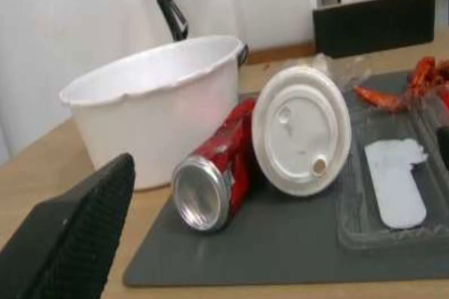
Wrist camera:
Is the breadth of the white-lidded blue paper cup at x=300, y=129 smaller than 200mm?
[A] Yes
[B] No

A

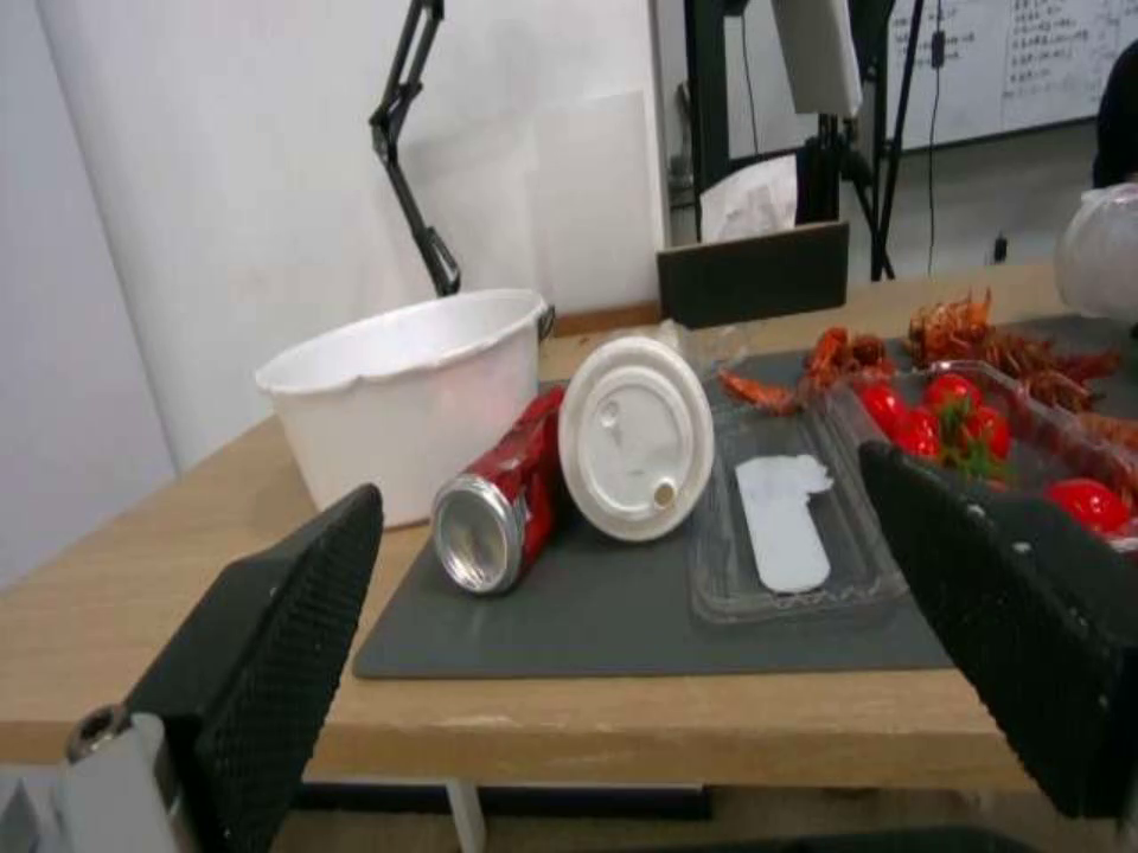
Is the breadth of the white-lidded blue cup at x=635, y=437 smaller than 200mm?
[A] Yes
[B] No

A

